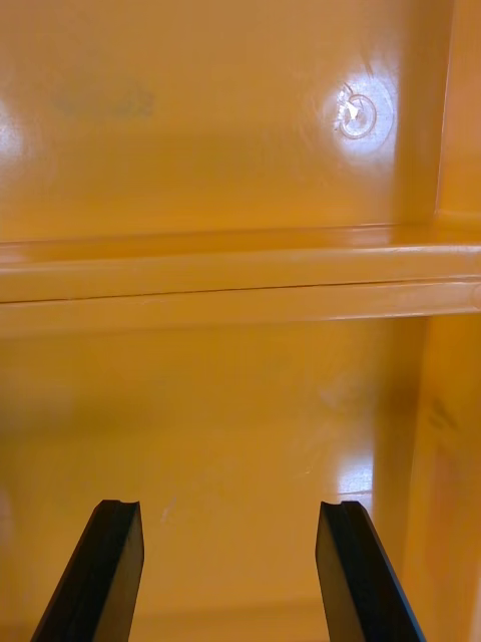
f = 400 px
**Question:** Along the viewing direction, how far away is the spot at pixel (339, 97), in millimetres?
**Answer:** 201 millimetres

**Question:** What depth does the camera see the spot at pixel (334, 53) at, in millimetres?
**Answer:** 196 millimetres

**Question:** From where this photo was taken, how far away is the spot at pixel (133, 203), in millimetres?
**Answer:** 209 millimetres

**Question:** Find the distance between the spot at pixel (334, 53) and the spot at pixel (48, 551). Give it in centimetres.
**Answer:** 34.4 centimetres

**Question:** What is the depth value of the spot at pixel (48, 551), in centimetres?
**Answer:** 26.3 centimetres

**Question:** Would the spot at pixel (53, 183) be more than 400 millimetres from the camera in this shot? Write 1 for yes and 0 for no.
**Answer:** 0

